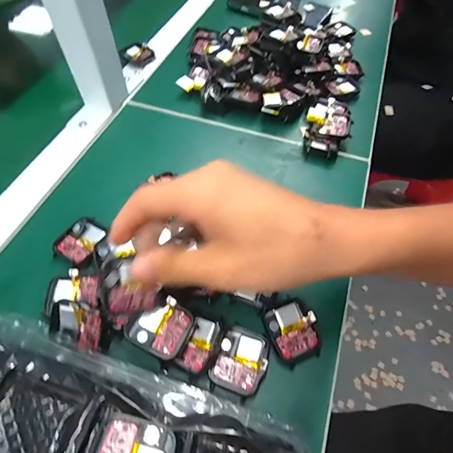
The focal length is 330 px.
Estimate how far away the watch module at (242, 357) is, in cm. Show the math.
Edges: (254, 332), (228, 390)
Physical span ≈ 4.5 cm
Apparent span = √((254 - 228)² + (390 - 332)²) = 64 px
Distance = focal length × physical span / apparent span = 330 × 4.5 / 64 = 23.2 cm
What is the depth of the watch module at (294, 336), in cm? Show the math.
Edges: (282, 303), (306, 358)
Physical span ≈ 4.6 cm
Apparent span = √((306 - 282)² + (358 - 303)²) = 60 px
Distance = focal length × physical span / apparent span = 330 × 4.6 / 60 = 25.3 cm
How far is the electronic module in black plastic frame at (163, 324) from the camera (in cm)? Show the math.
Edges: (130, 319), (181, 350)
Physical span ≈ 4.2 cm
Apparent span = √((181 - 130)² + (350 - 319)²) = 60 px
Distance = focal length × physical span / apparent span = 330 × 4.2 / 60 = 23.1 cm
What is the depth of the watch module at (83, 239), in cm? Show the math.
Edges: (94, 219), (65, 259)
Physical span ≈ 4.3 cm
Apparent span = √((94 - 65)² + (259 - 219)²) = 49 px
Distance = focal length × physical span / apparent span = 330 × 4.3 / 49 = 29.0 cm
